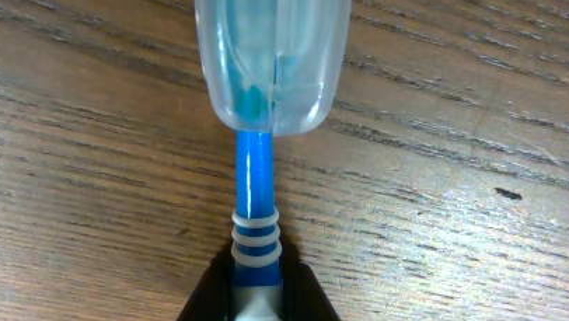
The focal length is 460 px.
Which of the two, pixel (499, 41) or pixel (557, 223), is further from the camera?
A. pixel (557, 223)
B. pixel (499, 41)
Answer: A
Please estimate how far pixel (557, 223) lies from pixel (313, 258).
A. 5.2 centimetres
B. 20.2 centimetres
C. 10.2 centimetres
Answer: A
Give me the range from the camera to pixel (411, 159).
A. 8.7 centimetres
B. 4.3 centimetres
Answer: A
Is it more than 20 centimetres from the camera to pixel (313, 258)?
A. No
B. Yes
Answer: A
If I'm looking through this camera, how far away is pixel (388, 66)?
A. 1.6 centimetres
B. 7.7 centimetres
C. 0.8 centimetres
D. 3.6 centimetres
Answer: B
How far does pixel (157, 203) lie from the point of view of this shot?
A. 8.6 centimetres
B. 4.8 centimetres
Answer: A
